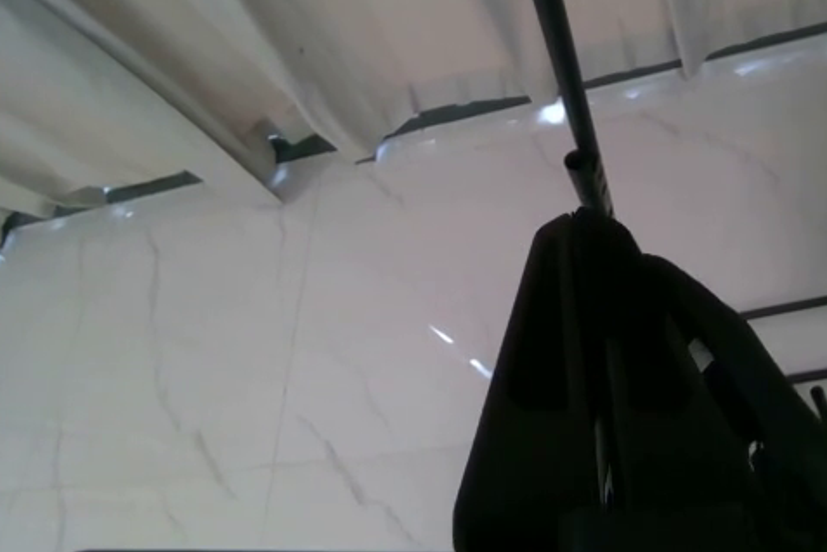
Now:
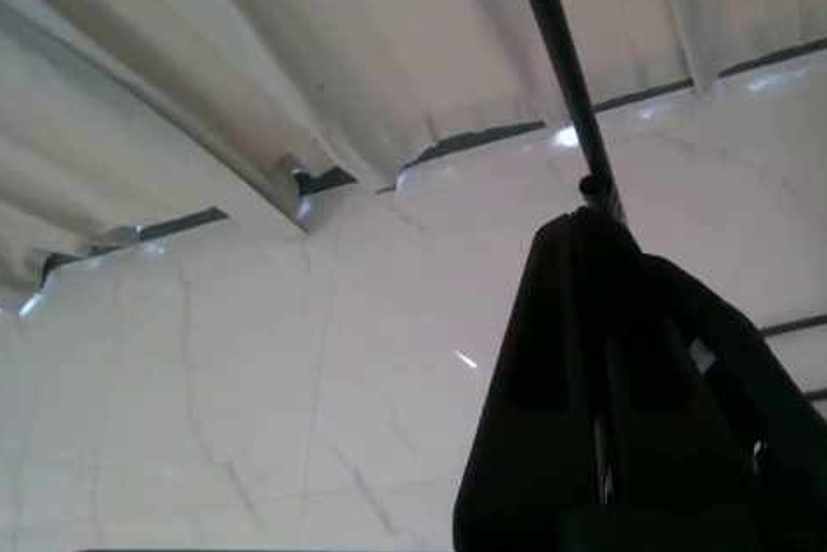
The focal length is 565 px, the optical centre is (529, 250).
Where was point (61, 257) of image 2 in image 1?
[22, 217]
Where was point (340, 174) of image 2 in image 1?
[319, 142]
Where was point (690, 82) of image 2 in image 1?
[678, 63]
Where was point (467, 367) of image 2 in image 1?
[443, 342]
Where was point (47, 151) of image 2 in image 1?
[7, 106]
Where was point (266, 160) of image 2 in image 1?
[241, 124]
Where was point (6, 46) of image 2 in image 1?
out of view
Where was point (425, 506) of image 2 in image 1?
[397, 479]
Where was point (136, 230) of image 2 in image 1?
[103, 191]
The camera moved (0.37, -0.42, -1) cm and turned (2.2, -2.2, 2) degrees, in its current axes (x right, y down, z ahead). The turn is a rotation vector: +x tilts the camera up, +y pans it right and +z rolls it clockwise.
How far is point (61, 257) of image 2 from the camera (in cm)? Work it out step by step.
Match in image 1: (22, 217)
Lens distortion: too large to triangulate
Estimated depth ~ 202.0 cm
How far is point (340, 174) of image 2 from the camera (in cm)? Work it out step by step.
Match in image 1: (319, 142)
Lens distortion: small
Without the rotation = (319, 142) rotated by (-2.2, 2.2, -2) degrees = (341, 172)
Shift in y = 172 - 174 = -2 px, too small to triangulate
Estimated depth ~ 174.0 cm
